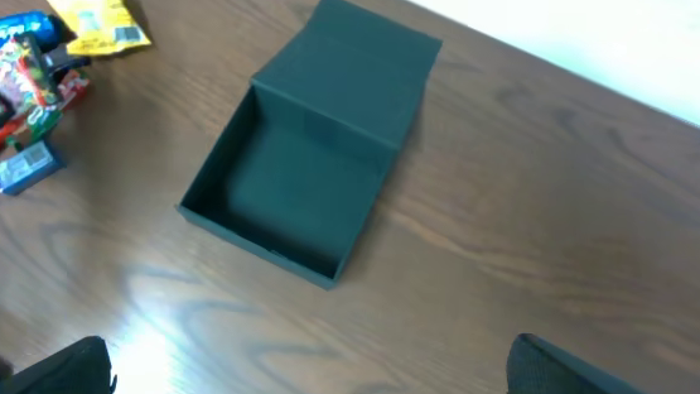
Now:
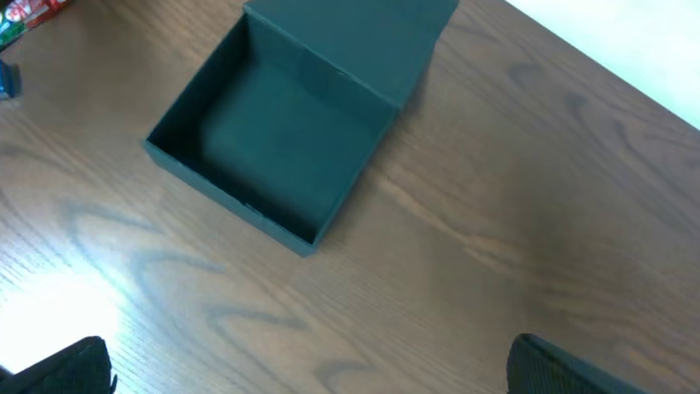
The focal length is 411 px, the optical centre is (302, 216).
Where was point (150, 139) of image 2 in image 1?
[183, 203]
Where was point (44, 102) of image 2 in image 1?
[92, 182]
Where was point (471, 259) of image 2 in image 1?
[486, 275]
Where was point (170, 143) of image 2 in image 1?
[200, 204]
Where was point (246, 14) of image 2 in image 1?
[253, 86]
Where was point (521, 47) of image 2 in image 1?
[506, 73]
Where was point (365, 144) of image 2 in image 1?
[372, 182]
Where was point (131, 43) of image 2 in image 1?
[159, 122]
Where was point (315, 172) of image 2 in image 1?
[331, 213]
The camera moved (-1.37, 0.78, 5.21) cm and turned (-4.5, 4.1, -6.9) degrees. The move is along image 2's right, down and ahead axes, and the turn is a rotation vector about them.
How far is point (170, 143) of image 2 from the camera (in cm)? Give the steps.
In image 1: (200, 204)
Lens distortion: small
Corrected for the turn = (200, 204) rotated by (4.5, -4.1, 6.9) degrees = (172, 157)
Parallax in y = 157 - 143 = 14 px
Pixels from centre = 157 - 216 = -59 px
Depth = (focal length · move down - pixels from centre · move ahead) / parallax = (411 · 0.78 - (-59) · 5.21) / 14 = (320.58 - (-307.39)) / 14 = 627.97 / 14 = 44.9 cm
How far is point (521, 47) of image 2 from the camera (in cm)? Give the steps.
In image 1: (506, 73)
Lens distortion: small
Corrected for the turn = (506, 73) rotated by (4.5, -4.1, 6.9) degrees = (493, 65)
Parallax in x = 493 - 521 = -28 px
Pixels from centre = 493 - 302 = 191 px
Depth = (focal length · move right - pixels from centre · move ahead) / parallax = (411 · (-1.37) - 191 · 5.21) / (-28) = (-563.07 - 995.11) / (-28) = -1558.18 / (-28) = 55.6 cm
